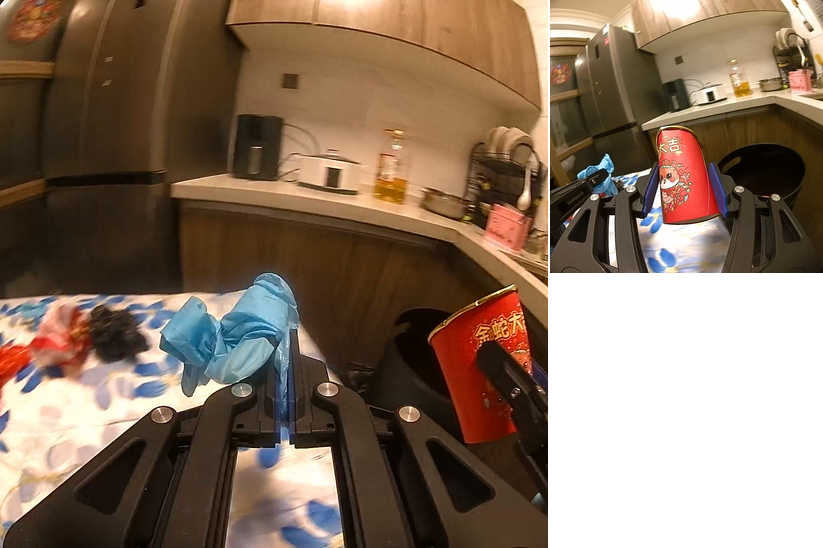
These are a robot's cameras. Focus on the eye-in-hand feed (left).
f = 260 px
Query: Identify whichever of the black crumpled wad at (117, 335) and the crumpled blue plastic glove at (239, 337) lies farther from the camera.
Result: black crumpled wad
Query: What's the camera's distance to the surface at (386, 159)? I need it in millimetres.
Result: 982
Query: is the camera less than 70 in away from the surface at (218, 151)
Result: yes
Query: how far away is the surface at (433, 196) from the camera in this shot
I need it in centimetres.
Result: 101
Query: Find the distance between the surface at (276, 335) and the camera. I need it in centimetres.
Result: 11
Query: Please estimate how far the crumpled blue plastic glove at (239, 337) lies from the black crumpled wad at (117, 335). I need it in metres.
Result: 0.26
